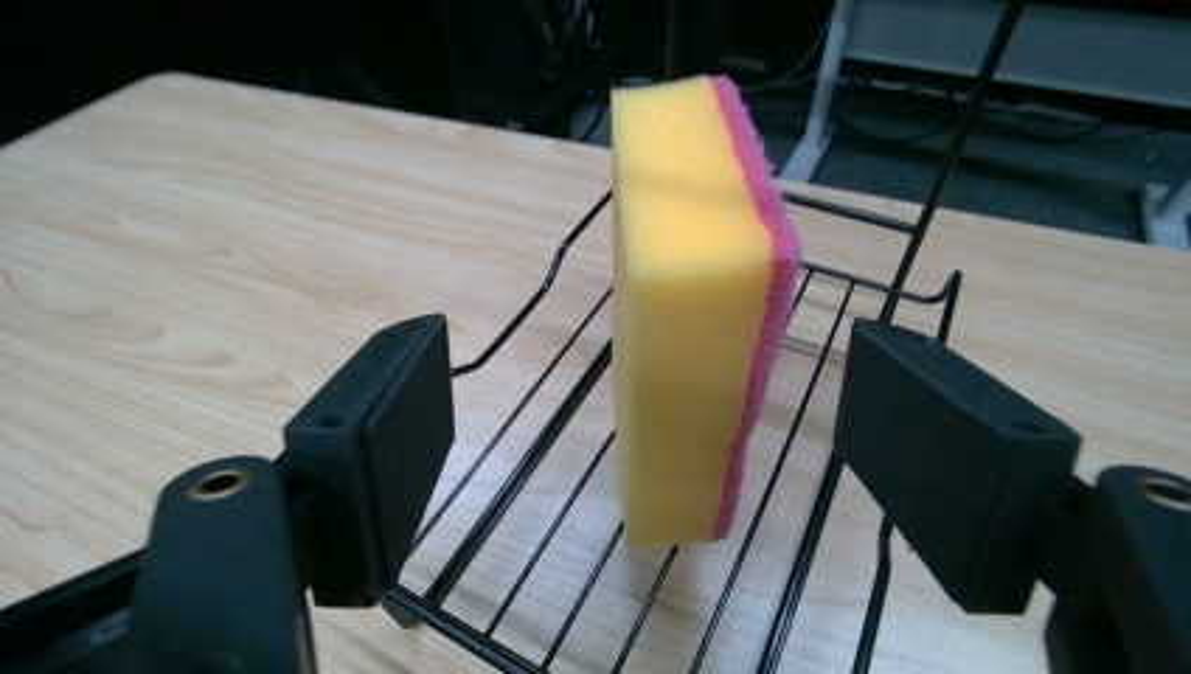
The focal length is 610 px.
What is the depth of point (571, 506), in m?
0.228
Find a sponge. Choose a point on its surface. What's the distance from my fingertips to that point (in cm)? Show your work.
Where the fingertips would meet: pixel (642, 383), depth ≈ 11.2 cm
Sponge: pixel (706, 237), depth ≈ 10.6 cm
Forward = object depth - fingertip depth = 10.6 - 11.2 = -0.6 cm
Right of the fingertips ≈ 1.1 cm
Down from the fingertips ≈ -2.6 cm
Total distance = √(forward² + right² + down²) = √((-0.6)² + 1.1² + (-2.6)²) = 2.9 cm
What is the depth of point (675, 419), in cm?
13.4
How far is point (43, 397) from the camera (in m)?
0.284
